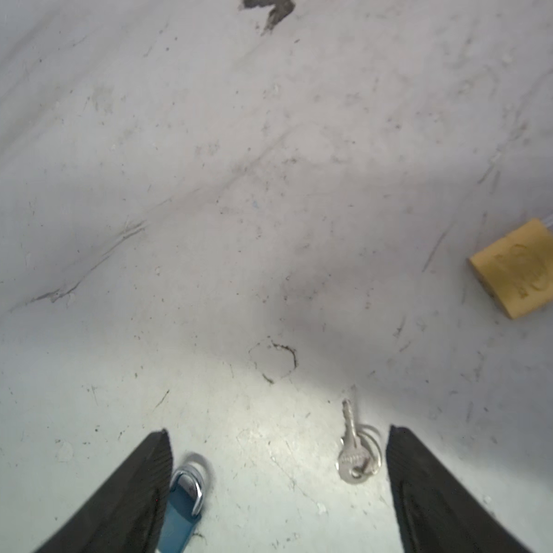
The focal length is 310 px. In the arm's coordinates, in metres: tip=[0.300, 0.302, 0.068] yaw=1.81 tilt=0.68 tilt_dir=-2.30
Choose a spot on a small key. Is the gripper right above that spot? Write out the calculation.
Small key: at (353, 459)
Going straight down, the gripper lands at: (319, 395)
Gap right in the image ≈ 0.015 m
Gap up in the image ≈ -0.024 m
Image right, in the arm's axes = (cos(yaw), sin(yaw)) = (cos(1.81), sin(1.81)) = (-0.237, 0.972)
Image up, in the arm's axes = (-sin(yaw), cos(yaw)) = (-0.972, -0.237)
Move = gap right · image right + gap up · image up = 0.015 · (-0.237, 0.972) + (-0.024) · (-0.972, -0.237) = (0.020, 0.020) m
Target = tip + move = (0.300, 0.302) + (0.020, 0.020) = (0.320, 0.322) m
Distance to move = √(0.020² + 0.020²) = 0.028 m
Lined up (within 0.02 m)? 0.028 ≥ 0.02, so no
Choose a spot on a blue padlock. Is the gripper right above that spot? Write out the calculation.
Blue padlock: at (187, 492)
Going straight down, the gripper lands at: (319, 395)
Gap right in the image ≈ -0.072 m
Gap up in the image ≈ -0.055 m
Image right, in the arm's axes = (cos(yaw), sin(yaw)) = (cos(1.81), sin(1.81)) = (-0.237, 0.972)
Image up, in the arm's axes = (-sin(yaw), cos(yaw)) = (-0.972, -0.237)
Move = gap right · image right + gap up · image up = -0.072 · (-0.237, 0.972) + (-0.055) · (-0.972, -0.237) = (0.071, -0.057) m
Target = tip + move = (0.300, 0.302) + (0.071, -0.057) = (0.371, 0.245) m
Distance to move = √(0.071² + (-0.057)²) = 0.091 m
Lined up (within 0.02 m)? 0.091 ≥ 0.02, so no
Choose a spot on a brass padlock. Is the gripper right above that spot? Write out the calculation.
Brass padlock: at (525, 267)
Going straight down, the gripper lands at: (319, 395)
Gap right in the image ≈ 0.076 m
Gap up in the image ≈ 0.050 m
Image right, in the arm's axes = (cos(yaw), sin(yaw)) = (cos(1.81), sin(1.81)) = (-0.237, 0.972)
Image up, in the arm's axes = (-sin(yaw), cos(yaw)) = (-0.972, -0.237)
Move = gap right · image right + gap up · image up = 0.076 · (-0.237, 0.972) + 0.050 · (-0.972, -0.237) = (-0.067, 0.062) m
Target = tip + move = (0.300, 0.302) + (-0.067, 0.062) = (0.233, 0.364) m
Distance to move = √((-0.067)² + 0.062²) = 0.091 m
Lined up (within 0.02 m)? 0.091 ≥ 0.02, so no
